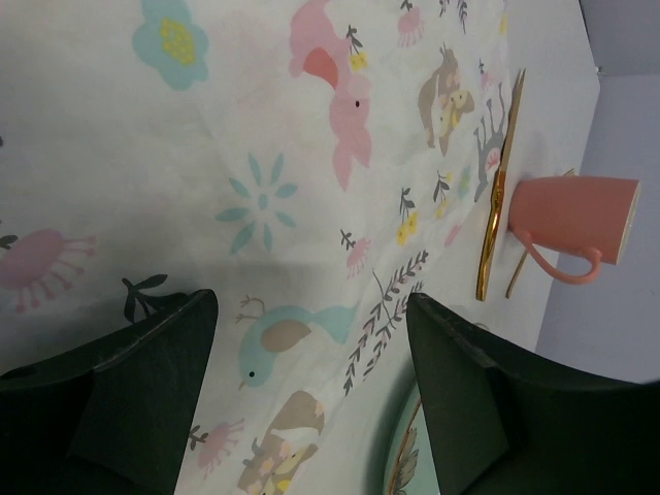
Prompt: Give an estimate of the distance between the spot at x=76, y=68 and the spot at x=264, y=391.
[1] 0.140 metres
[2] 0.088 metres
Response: [1]

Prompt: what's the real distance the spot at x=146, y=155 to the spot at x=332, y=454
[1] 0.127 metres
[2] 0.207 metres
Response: [2]

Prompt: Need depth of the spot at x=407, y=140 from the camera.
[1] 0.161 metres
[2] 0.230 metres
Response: [2]

